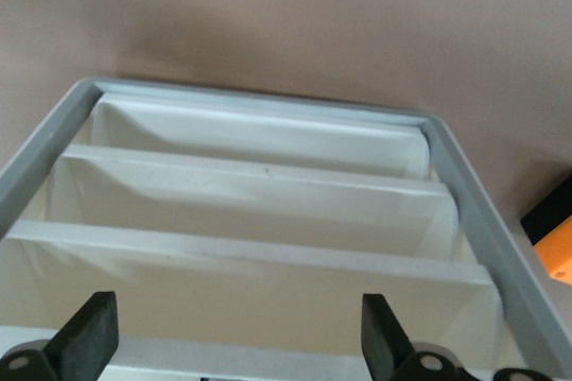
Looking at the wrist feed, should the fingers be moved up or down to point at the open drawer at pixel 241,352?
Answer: down
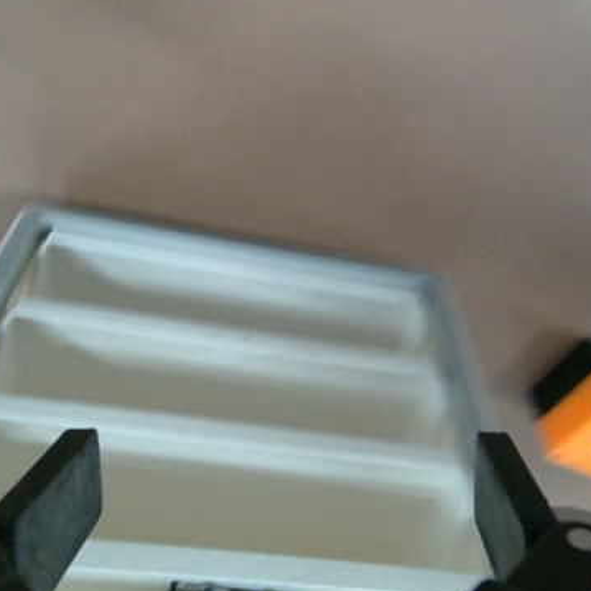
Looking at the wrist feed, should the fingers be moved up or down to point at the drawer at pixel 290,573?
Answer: down
